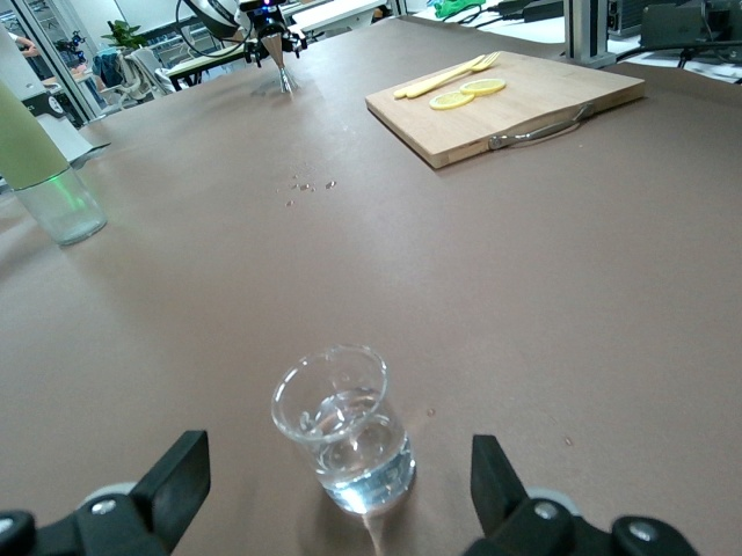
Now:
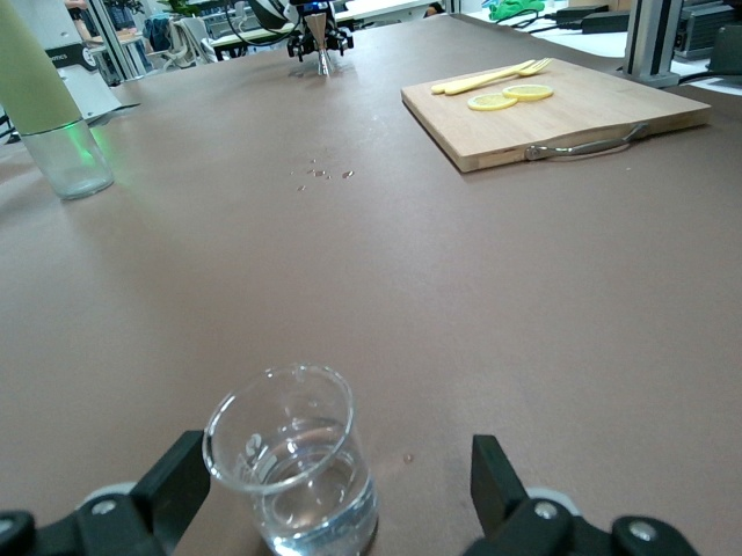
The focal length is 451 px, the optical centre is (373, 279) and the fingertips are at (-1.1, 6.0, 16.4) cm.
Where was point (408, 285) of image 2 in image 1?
[405, 274]
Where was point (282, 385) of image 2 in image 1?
[321, 365]
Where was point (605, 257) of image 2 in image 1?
[571, 226]
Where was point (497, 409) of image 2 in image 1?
[498, 362]
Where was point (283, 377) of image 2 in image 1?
[318, 360]
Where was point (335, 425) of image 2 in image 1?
[373, 393]
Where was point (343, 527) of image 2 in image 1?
[391, 470]
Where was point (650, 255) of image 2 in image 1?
[609, 219]
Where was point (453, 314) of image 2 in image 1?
[448, 293]
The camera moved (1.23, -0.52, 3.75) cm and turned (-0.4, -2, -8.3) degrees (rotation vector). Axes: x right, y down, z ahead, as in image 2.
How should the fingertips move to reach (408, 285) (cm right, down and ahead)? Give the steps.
Match in image 1: (405, 274)
Lens distortion: small
Corrected for the turn = (405, 274) rotated by (0.4, 2, 8.3) degrees = (421, 277)
Parallax in x = 421 - 408 = 13 px
Pixels from centre = 421 - 373 = 48 px
Depth = (focal length · move right - pixels from centre · move ahead) / parallax = (451 · 1.23 - 48 · 3.75) / 13 = (554.73 - 180) / 13 = 374.73 / 13 = 28.8 cm
Right of the camera = (x - centre x) · depth / focal length = (408 - 373) · 28.8 / 451 = 2.2 cm
Down from the camera = (y - centre y) · depth / focal length = (285 - 279) · 28.8 / 451 = 0.4 cm
Offset = (right, down, depth) - fingertips = (2.2, 0.4, 28.8) - (-1.1, 6.0, 16.4) = (3.3, -5.6, 12.4) cm
Would closing now pinch that exact spot? no
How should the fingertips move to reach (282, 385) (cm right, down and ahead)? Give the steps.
Match in image 1: (321, 365)
Lens distortion: small
Corrected for the turn = (321, 365) rotated by (0.4, 2, 8.3) degrees = (325, 354)
Parallax in x = 325 - 282 = 43 px
Pixels from centre = 325 - 373 = -48 px
Depth = (focal length · move right - pixels from centre · move ahead) / parallax = (451 · 1.23 - (-48) · 3.75) / 43 = (554.73 - (-180)) / 43 = 734.73 / 43 = 17.1 cm
Right of the camera = (x - centre x) · depth / focal length = (282 - 373) · 17.1 / 451 = -3.5 cm
Down from the camera = (y - centre y) · depth / focal length = (385 - 279) · 17.1 / 451 = 4.0 cm
Offset = (right, down, depth) - fingertips = (-3.5, 4.0, 17.1) - (-1.1, 6.0, 16.4) = (-2.4, -2.0, 0.7) cm
Would closing now pinch that exact spot? no
